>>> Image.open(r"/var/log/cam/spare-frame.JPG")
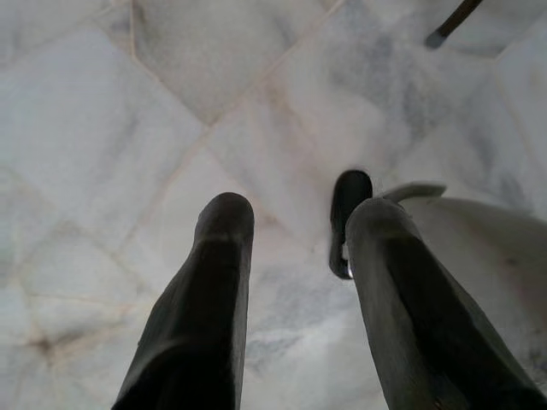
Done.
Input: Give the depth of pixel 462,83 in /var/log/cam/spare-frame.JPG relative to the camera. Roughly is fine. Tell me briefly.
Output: I'd estimate 23 inches.
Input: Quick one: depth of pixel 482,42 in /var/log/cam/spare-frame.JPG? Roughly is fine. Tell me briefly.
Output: Somewhere near 23 inches.
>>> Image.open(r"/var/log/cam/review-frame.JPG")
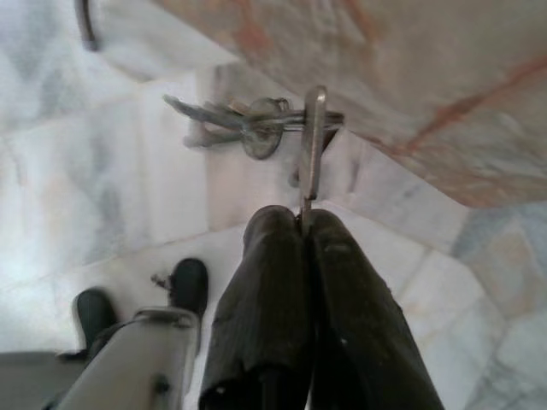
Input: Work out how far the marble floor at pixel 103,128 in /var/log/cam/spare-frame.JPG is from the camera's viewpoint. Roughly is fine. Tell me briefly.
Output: The camera is 23 inches from the marble floor at pixel 103,128 in /var/log/cam/spare-frame.JPG.
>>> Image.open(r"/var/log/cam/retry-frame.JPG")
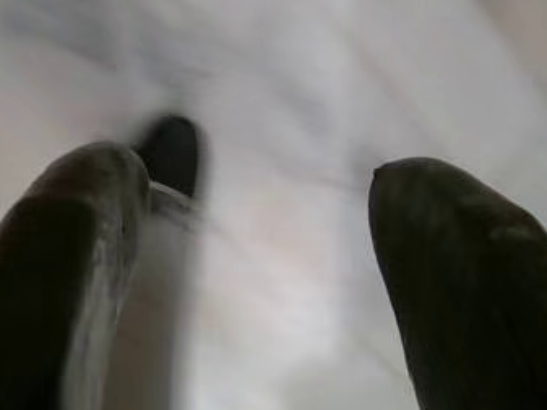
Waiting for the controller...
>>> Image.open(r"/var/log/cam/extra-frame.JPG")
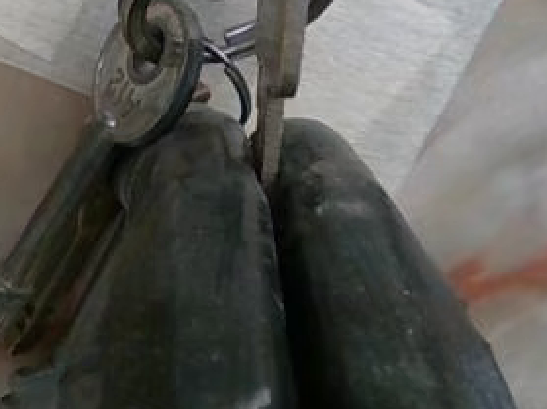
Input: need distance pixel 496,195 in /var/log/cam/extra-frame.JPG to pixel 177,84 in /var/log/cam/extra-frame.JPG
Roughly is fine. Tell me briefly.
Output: That's roughly 3 inches.
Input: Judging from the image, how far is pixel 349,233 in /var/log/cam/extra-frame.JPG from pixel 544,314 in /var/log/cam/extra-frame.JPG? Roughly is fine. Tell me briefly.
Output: ~5 inches
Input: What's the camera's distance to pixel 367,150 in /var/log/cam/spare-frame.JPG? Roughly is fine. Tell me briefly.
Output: 24 inches from the camera.
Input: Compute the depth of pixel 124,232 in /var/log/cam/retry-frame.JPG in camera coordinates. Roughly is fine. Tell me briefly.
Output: 3 inches or so.
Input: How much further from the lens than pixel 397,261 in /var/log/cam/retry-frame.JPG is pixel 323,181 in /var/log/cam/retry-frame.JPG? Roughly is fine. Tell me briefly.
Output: Pixel 323,181 in /var/log/cam/retry-frame.JPG is 22 inches farther back.
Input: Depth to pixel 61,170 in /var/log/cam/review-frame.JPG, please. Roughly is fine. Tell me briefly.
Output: 25 inches, roughly.
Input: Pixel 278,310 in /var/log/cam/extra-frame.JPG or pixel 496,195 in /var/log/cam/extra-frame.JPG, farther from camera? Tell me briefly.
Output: Pixel 496,195 in /var/log/cam/extra-frame.JPG, I'd say.
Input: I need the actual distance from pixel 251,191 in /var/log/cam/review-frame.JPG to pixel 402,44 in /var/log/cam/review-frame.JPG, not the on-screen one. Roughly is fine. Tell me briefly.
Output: Looks like 17 inches.
